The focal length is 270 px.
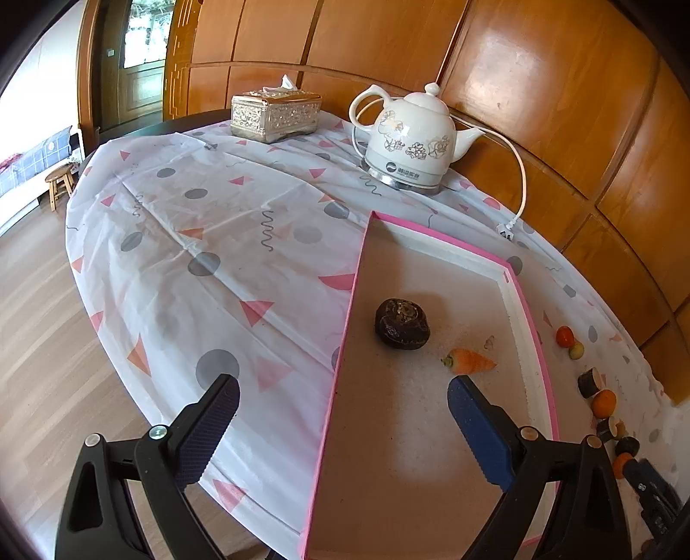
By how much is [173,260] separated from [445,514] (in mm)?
289

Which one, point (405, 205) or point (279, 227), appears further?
point (405, 205)

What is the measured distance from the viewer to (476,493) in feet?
0.426

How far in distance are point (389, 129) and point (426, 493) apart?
44.9 cm

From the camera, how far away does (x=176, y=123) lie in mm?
469

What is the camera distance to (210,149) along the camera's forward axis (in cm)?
36.7

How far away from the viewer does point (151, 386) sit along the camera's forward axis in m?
0.146

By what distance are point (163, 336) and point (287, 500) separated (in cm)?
13.9

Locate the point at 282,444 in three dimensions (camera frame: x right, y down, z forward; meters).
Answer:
(-0.035, 0.085, 0.136)

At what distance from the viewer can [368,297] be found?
0.221 metres

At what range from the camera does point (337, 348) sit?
7.32 inches

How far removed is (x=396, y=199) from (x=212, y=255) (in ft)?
0.840

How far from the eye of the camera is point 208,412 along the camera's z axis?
79 mm

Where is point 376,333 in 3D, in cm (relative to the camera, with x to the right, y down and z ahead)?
(2.5, 2.5, 19.4)

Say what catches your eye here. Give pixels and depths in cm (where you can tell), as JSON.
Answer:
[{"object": "small tapered carrot", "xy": [469, 361], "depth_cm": 18.2}, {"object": "tray", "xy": [351, 327]}, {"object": "tablecloth", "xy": [207, 224], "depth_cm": 24.1}, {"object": "embossed metallic tissue box", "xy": [276, 114], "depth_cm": 39.5}, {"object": "glossy ceramic kettle", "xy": [410, 138], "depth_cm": 34.0}]

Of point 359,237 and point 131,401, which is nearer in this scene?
point 131,401

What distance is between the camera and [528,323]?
0.221m
